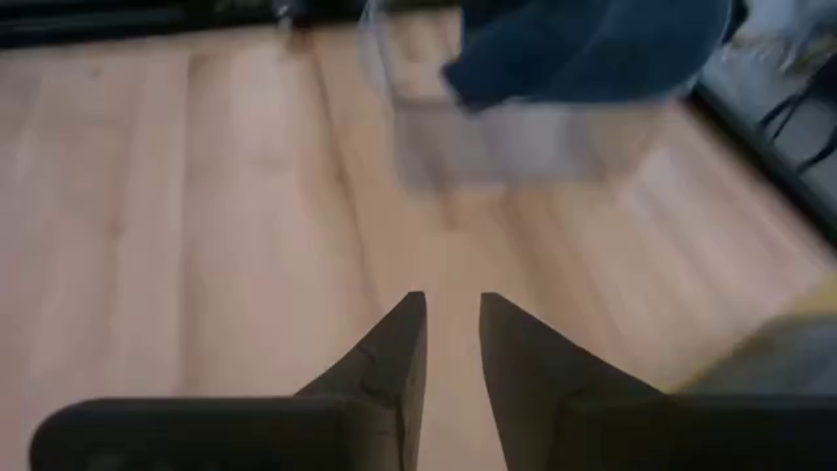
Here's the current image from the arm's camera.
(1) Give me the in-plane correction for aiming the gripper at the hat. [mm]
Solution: 80 right, 73 up
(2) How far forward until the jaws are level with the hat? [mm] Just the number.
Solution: 212
